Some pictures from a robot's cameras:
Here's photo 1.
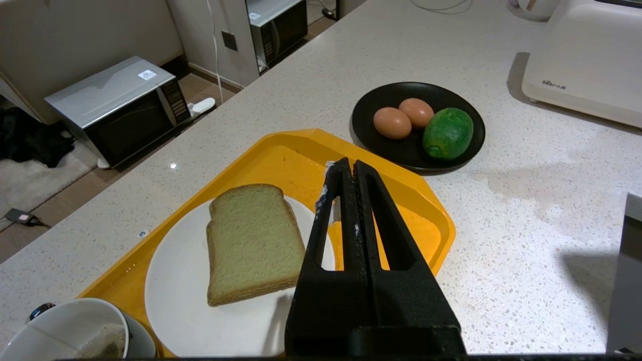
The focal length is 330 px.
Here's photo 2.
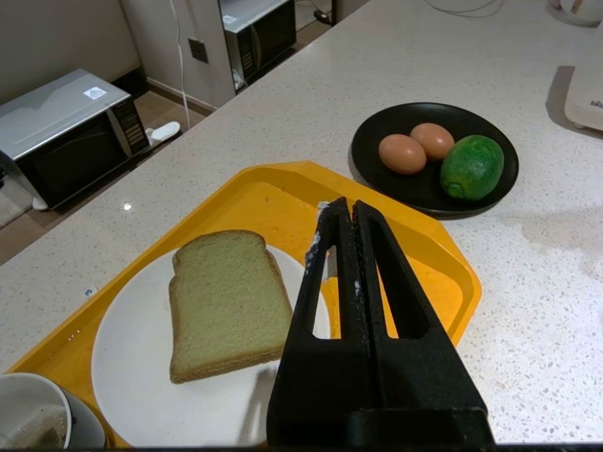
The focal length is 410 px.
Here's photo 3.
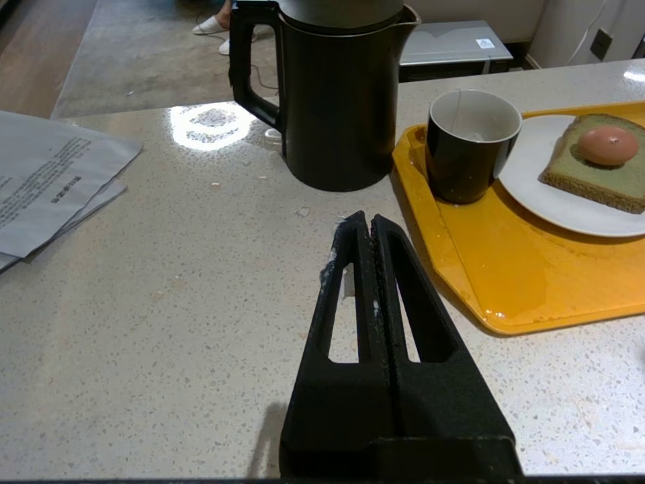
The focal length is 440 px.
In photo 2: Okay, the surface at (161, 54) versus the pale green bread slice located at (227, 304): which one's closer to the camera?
Should be the pale green bread slice located at (227, 304).
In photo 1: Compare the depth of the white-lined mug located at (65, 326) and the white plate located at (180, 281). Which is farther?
That's the white plate.
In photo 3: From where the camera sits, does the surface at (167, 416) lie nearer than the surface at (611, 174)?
yes
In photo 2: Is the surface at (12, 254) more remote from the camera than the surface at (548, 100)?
yes
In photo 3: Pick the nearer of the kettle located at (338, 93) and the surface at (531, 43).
The kettle located at (338, 93) is nearer the lens.
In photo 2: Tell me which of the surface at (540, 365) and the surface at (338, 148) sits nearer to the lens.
The surface at (540, 365), by the look of it.
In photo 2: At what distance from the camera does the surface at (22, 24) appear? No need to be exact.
Around 1454 mm.
